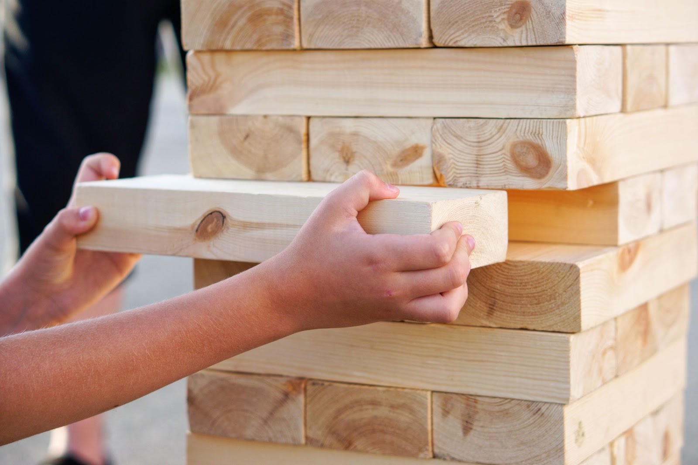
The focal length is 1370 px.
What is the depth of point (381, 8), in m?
0.76
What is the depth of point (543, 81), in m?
0.73
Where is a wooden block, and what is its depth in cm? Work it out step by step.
Pixel: (410, 83)
Edges: (190, 83), (620, 80)
Apparent size = √((620 - 190)² + (83 - 80)²) = 430 px
Actual size ≈ 24.0 cm
Depth = focal length × actual size / apparent size = 1370 × 24.0 / 430 = 76.5 cm
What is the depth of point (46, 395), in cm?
67.5
